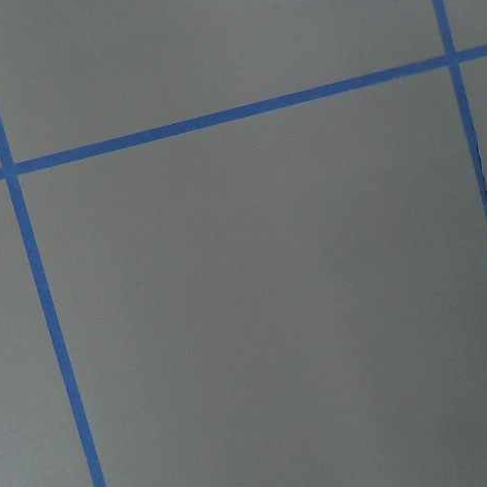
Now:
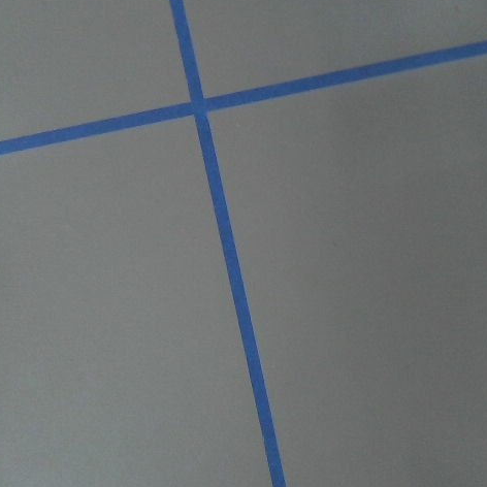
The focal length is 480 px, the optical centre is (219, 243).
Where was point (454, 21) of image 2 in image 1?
[232, 85]
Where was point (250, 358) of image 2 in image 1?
[72, 391]
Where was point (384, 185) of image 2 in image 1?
[180, 231]
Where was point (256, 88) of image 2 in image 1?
[60, 152]
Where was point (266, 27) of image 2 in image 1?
[66, 97]
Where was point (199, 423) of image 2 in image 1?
[30, 451]
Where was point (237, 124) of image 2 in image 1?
[46, 185]
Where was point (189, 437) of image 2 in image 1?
[22, 465]
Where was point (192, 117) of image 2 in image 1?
[3, 181]
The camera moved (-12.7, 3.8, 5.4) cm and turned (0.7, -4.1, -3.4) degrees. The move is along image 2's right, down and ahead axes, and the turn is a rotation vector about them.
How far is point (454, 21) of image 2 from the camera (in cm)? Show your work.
Match in image 1: (232, 85)
Lens distortion: small
Without the rotation = (232, 85) rotated by (-0.7, 4.1, 3.4) degrees = (276, 93)
Parallax in x = 276 - 454 = -178 px
Pixels from centre = 276 - 219 = 57 px
Depth = (focal length * move right - pixels from centre * move ahead) / parallax = (480 * (-12.7) - 57 * 5.4) / (-178) = (-6096 - 307.8) / (-178) = -6403.8 / (-178) = 36.0 cm
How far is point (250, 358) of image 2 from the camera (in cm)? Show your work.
Match in image 1: (72, 391)
Lens distortion: small
Without the rotation = (72, 391) rotated by (-0.7, 4.1, 3.4) degrees = (100, 387)
Parallax in x = 100 - 250 = -150 px
Pixels from centre = 100 - 219 = -119 px
Depth = (focal length * move right - pixels from centre * move ahead) / parallax = (480 * (-12.7) - (-119) * 5.4) / (-150) = (-6096 - (-642.6)) / (-150) = -5453.4 / (-150) = 36.4 cm
